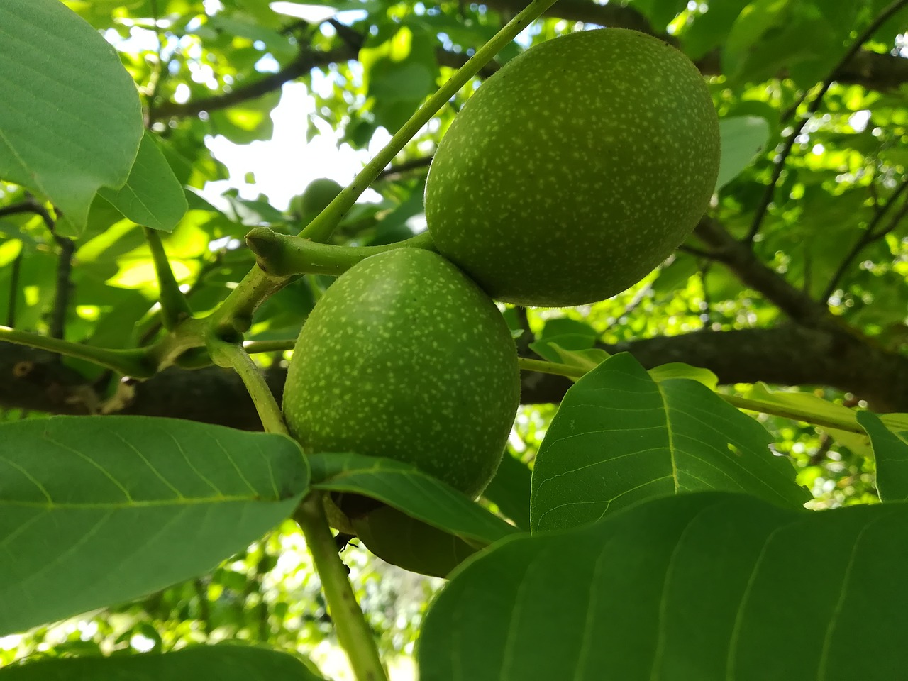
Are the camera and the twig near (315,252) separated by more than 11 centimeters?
Yes
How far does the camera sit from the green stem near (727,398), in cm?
21.2
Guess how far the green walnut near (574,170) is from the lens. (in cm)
17.2
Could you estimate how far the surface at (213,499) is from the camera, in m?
0.127
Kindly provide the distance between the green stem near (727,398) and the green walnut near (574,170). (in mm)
71
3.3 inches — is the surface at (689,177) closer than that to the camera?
No
